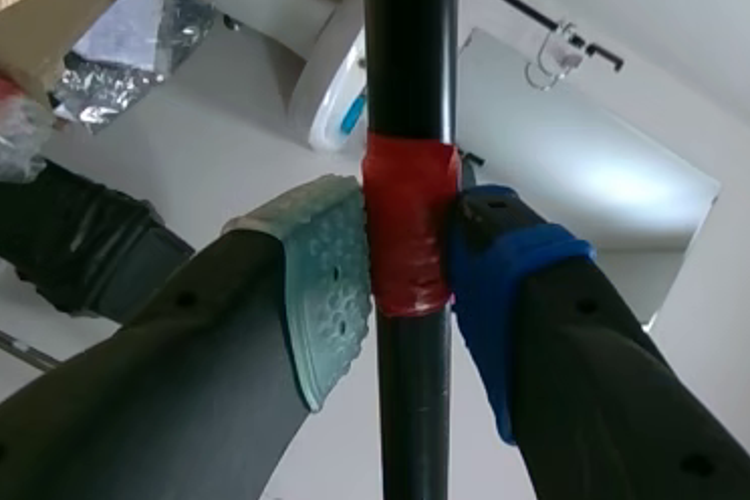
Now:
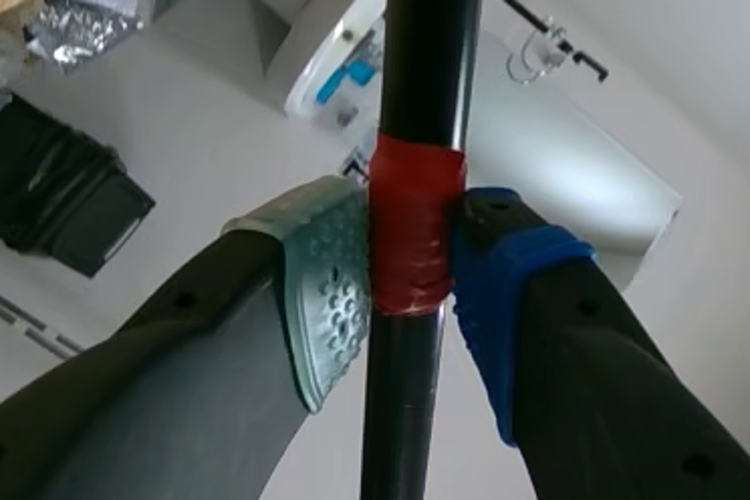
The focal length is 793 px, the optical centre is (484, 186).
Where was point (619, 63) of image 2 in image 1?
[636, 54]
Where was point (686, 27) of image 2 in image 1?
[698, 9]
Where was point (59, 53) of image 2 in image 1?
[85, 115]
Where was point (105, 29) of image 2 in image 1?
[127, 86]
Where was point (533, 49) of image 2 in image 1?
[549, 53]
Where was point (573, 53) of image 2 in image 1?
[585, 46]
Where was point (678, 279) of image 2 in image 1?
[726, 265]
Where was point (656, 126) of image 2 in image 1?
[683, 114]
